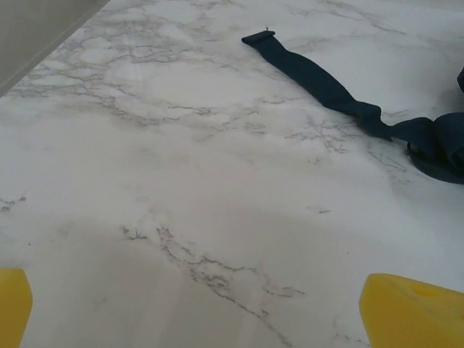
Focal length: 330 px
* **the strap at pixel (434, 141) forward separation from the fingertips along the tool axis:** 13 cm
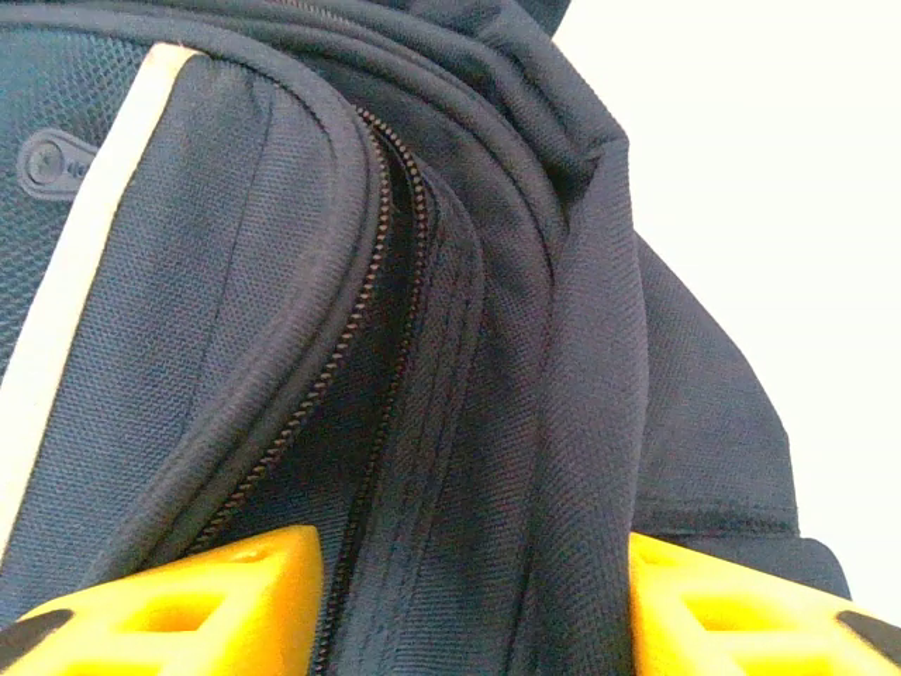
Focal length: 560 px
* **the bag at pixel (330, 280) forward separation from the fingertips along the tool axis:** 1 cm
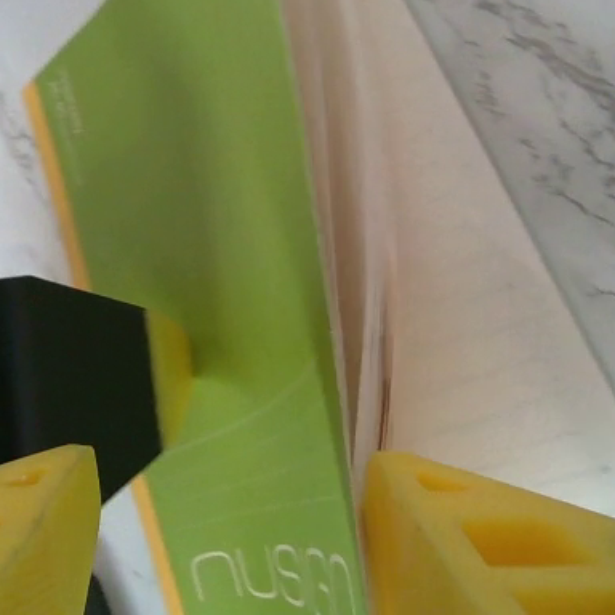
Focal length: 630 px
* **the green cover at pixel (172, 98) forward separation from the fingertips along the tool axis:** 13 cm
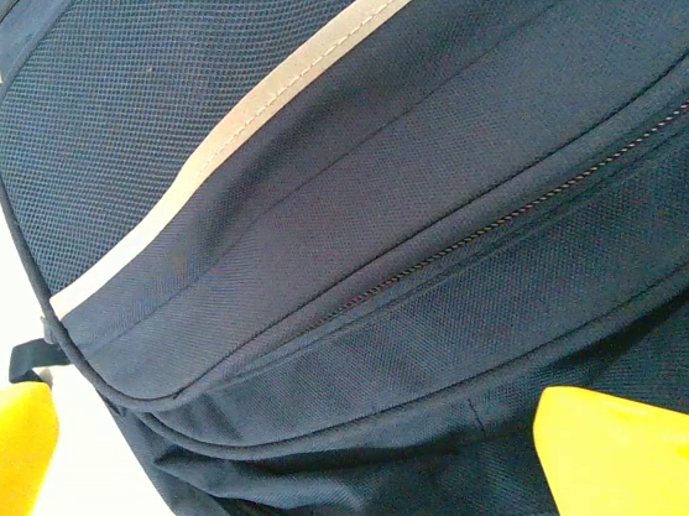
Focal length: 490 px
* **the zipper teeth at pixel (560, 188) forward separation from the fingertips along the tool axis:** 3 cm
